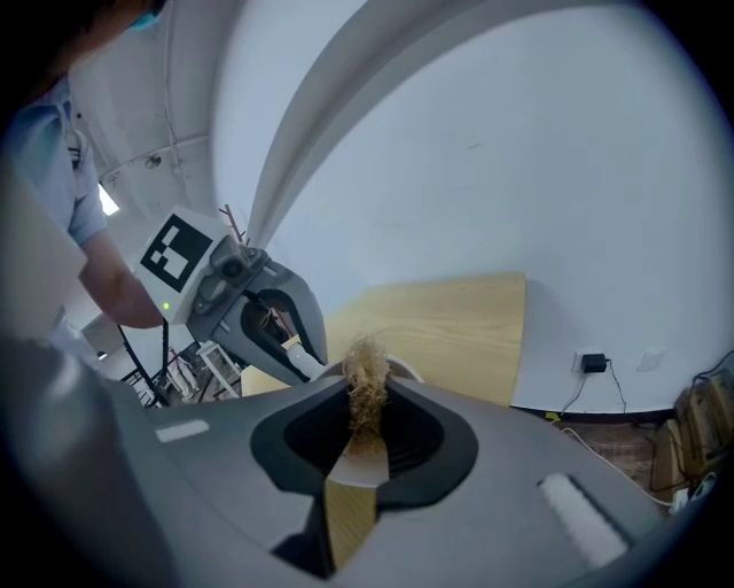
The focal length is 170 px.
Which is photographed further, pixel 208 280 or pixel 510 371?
pixel 510 371

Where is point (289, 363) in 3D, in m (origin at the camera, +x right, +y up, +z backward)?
(-0.069, -0.063, -0.135)

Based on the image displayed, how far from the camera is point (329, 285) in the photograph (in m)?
1.047

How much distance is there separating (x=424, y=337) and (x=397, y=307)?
0.178 m

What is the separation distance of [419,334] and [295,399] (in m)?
0.285

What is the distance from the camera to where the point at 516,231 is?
1.081 feet

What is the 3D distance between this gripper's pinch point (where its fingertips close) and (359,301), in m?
0.555

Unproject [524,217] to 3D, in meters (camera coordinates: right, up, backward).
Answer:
(0.360, 0.167, -0.303)

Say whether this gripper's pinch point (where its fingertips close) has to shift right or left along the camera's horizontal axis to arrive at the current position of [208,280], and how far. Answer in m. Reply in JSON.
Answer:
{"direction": "left", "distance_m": 0.132}

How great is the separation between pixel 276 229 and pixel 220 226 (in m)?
1.272

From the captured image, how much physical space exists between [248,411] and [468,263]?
21.10 inches

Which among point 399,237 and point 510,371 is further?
point 399,237

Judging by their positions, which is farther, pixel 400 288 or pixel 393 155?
pixel 400 288

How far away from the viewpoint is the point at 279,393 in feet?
0.225

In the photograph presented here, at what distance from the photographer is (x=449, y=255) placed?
0.483 m

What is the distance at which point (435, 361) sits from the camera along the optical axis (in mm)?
238

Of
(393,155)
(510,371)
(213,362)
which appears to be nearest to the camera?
(510,371)

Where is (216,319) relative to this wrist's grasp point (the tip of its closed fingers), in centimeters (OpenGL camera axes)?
(-12.9, 2.6, -1.7)

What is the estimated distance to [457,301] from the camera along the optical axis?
0.368 meters

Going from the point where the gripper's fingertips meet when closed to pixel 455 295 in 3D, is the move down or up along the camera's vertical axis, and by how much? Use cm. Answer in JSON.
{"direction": "up", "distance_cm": 3.9}

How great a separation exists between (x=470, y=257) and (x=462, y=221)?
0.105m

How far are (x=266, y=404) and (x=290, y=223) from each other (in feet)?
3.761

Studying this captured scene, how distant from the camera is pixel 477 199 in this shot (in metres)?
0.357

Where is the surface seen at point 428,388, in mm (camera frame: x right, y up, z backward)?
(32, -52, -82)

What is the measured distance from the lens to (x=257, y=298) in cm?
15.0

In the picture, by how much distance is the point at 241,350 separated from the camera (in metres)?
0.126

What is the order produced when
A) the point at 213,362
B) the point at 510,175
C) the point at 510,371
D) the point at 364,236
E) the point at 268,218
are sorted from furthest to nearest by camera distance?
1. the point at 213,362
2. the point at 268,218
3. the point at 364,236
4. the point at 510,175
5. the point at 510,371
